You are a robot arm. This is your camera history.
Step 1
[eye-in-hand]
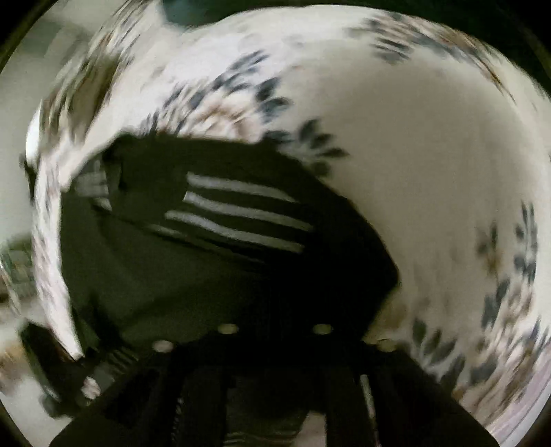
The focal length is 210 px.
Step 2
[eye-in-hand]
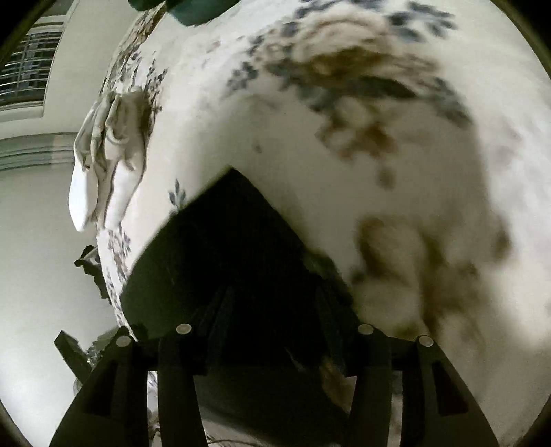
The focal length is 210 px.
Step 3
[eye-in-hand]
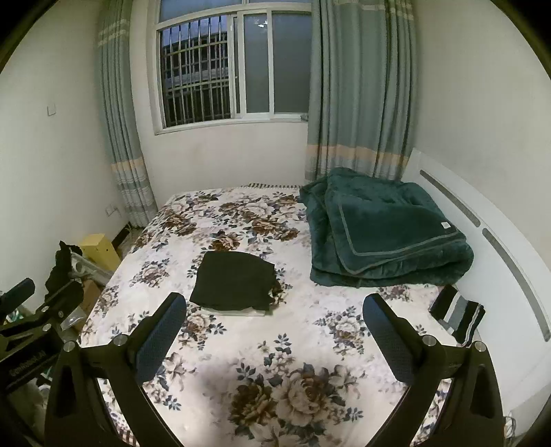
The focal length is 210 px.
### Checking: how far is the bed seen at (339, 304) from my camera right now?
approx. 956 mm

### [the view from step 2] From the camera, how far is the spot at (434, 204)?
approx. 114 mm

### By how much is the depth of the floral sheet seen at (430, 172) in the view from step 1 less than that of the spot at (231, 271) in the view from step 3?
957 mm

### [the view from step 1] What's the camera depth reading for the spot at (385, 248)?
approx. 143 mm

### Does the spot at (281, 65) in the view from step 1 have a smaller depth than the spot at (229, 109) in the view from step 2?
yes

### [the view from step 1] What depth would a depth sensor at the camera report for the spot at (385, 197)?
approx. 145 mm

